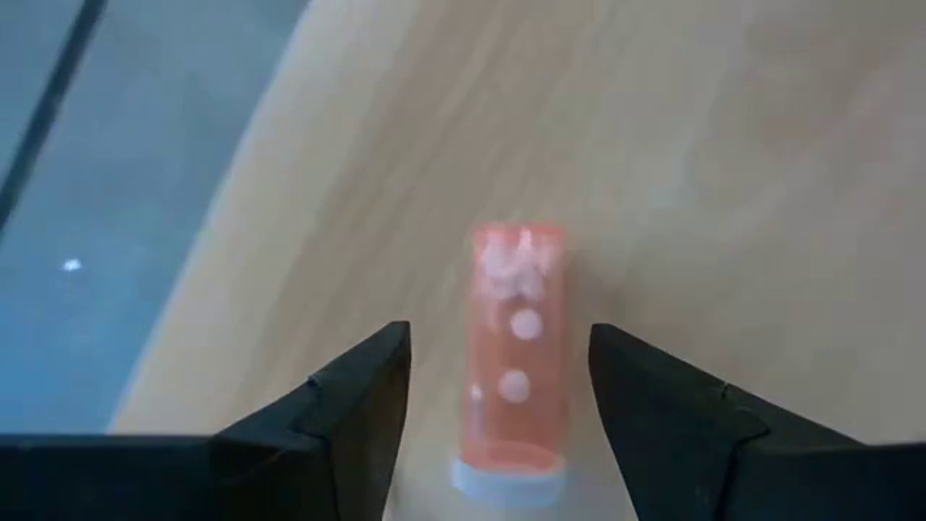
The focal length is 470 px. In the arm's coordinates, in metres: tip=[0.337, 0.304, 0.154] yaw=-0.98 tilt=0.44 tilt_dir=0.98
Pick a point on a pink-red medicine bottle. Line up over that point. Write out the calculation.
Pink-red medicine bottle: pixel (514, 362)
Going straight down, the gripper lands at: (512, 342)
Offset right in the picture: about 0.001 m
Offset up in the picture: about -0.006 m
Picture right, in the arm's axes = (cos(yaw), sin(yaw)) = (cos(-0.98), sin(-0.98)) = (0.557, -0.830)
Picture up, in the arm's axes = (-sin(yaw), cos(yaw)) = (0.830, 0.557)
Move = offset right * picture right + offset up * picture up = 0.001 * (0.557, -0.830) + (-0.006) * (0.830, 0.557) = (-0.004, -0.004) m
Goal = tip + move = (0.337, 0.304) + (-0.004, -0.004) = (0.333, 0.300) m
Distance to move = sqrt((-0.004)^2 + (-0.004)^2) = 0.006 m
Lined up before moving (within 0.02 m)? 0.006 < 0.02, so yes
